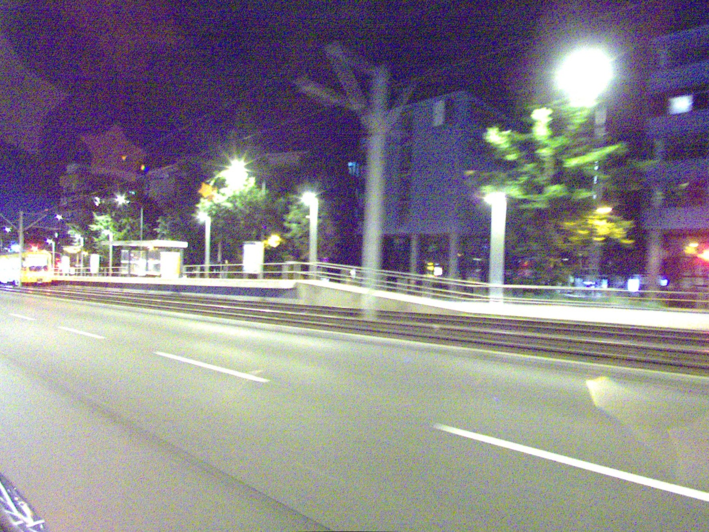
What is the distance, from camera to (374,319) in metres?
13.4

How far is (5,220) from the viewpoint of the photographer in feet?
138

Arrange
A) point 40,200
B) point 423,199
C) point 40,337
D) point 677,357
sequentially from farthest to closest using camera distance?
1. point 423,199
2. point 40,200
3. point 40,337
4. point 677,357

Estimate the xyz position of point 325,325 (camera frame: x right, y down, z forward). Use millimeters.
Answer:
(-721, 1438, 11041)

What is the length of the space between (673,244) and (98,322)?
44.5 m

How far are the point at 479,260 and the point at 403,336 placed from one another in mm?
43096

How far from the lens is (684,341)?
29.8ft

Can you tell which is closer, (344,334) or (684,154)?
(344,334)

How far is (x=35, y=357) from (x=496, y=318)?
1135 centimetres

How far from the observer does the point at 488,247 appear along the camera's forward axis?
51019mm

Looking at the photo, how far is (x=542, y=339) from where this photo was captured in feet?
29.5

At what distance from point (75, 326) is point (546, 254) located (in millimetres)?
23450

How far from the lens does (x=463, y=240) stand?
5596 centimetres

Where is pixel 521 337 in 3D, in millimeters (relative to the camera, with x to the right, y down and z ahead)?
(3484, 1454, 9278)

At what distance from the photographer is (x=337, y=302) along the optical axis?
19595 millimetres

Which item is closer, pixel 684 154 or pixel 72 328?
pixel 72 328

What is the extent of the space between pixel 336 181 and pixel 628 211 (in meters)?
40.7

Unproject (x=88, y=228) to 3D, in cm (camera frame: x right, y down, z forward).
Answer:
(-4541, -620, 7497)

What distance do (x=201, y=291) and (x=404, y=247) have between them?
34.2 meters

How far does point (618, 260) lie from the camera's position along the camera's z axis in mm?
40742

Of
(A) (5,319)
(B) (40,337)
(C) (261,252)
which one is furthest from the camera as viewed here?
(C) (261,252)

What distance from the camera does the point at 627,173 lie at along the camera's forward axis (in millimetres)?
25335

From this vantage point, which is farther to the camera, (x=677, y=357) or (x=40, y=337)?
(x=40, y=337)
